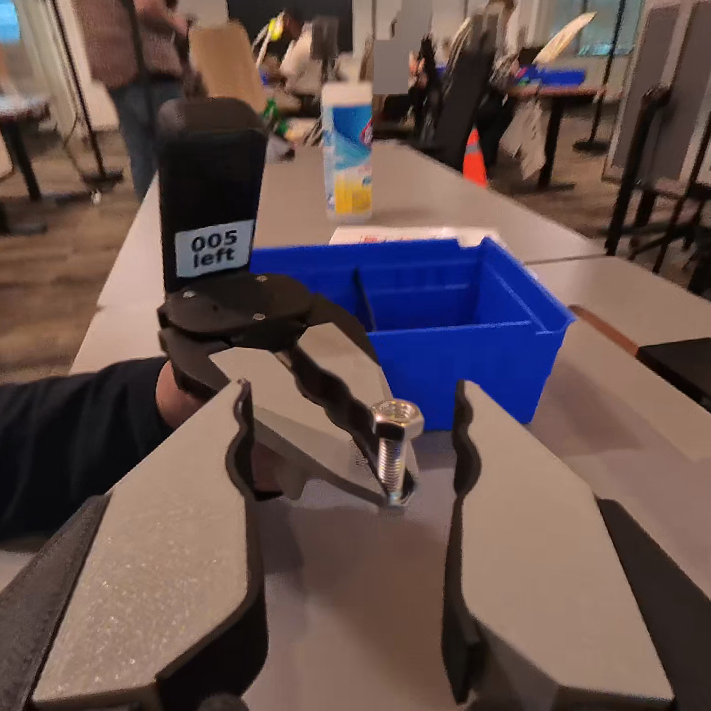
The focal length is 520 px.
| the spot at pixel (660, 214)-the spot at pixel (328, 547) closer to camera | The spot at pixel (328, 547) |
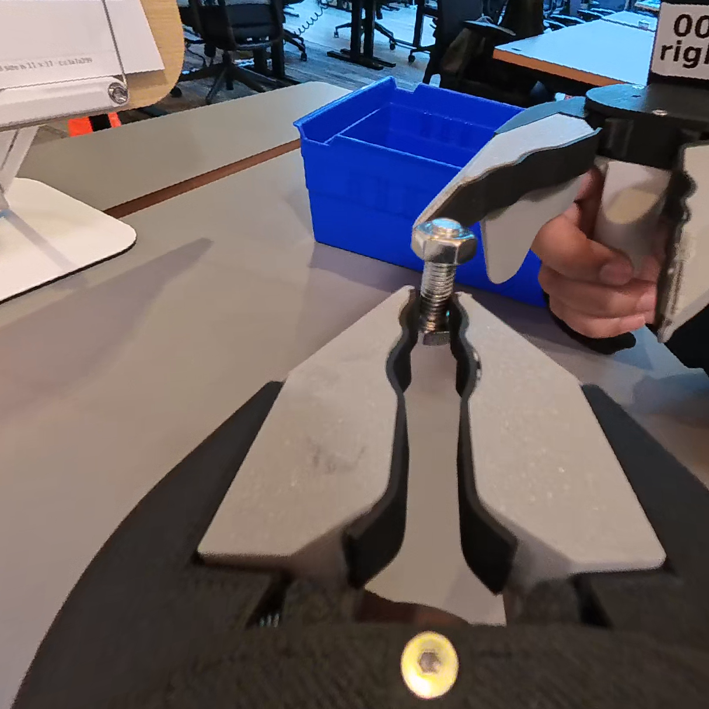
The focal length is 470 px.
| the spot at pixel (218, 318)-the spot at pixel (628, 436) closer to camera | The spot at pixel (628, 436) |
